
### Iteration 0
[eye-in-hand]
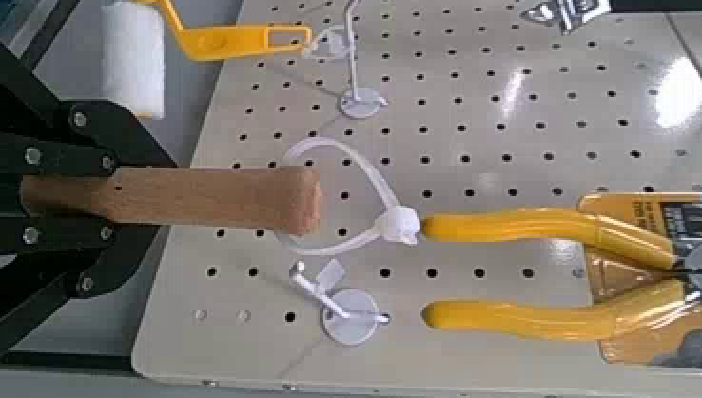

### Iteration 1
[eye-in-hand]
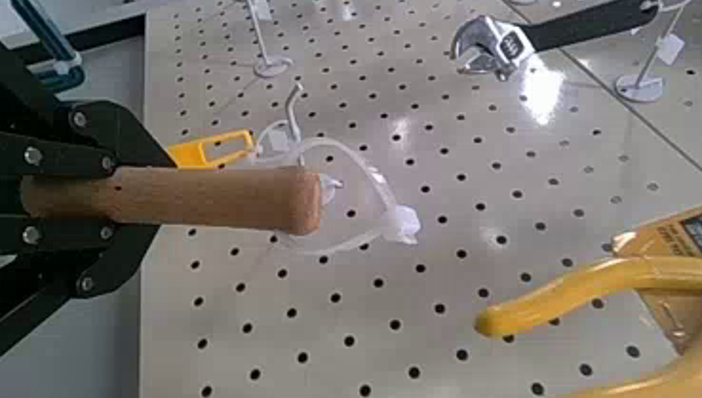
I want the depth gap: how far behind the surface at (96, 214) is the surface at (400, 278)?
The depth of the surface at (400, 278) exceeds that of the surface at (96, 214) by 15.6cm.
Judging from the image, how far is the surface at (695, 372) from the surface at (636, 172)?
Taking depth into account, the surface at (695, 372) and the surface at (636, 172) are 19.0cm apart.
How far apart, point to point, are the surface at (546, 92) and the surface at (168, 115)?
Straight-line distance, the surface at (546, 92) to the surface at (168, 115): 34.6cm.
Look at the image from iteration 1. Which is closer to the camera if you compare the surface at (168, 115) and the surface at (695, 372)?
Between the surface at (168, 115) and the surface at (695, 372), the one closer to the camera is the surface at (695, 372).
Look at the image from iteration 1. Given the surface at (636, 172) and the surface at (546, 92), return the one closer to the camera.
Comparing the surface at (636, 172) with the surface at (546, 92), the nearer to the camera is the surface at (636, 172).
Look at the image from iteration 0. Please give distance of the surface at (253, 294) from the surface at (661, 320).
The straight-line distance between the surface at (253, 294) and the surface at (661, 320) is 20.9cm.
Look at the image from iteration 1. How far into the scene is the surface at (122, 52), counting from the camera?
The surface at (122, 52) has a depth from the camera of 52.6cm.
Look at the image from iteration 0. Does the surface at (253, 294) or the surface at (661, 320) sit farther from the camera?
When the surface at (253, 294) and the surface at (661, 320) are compared by camera distance, the farther is the surface at (253, 294).
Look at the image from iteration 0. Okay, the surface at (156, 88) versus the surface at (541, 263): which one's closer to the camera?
When the surface at (156, 88) and the surface at (541, 263) are compared by distance to the camera, the closer is the surface at (541, 263).
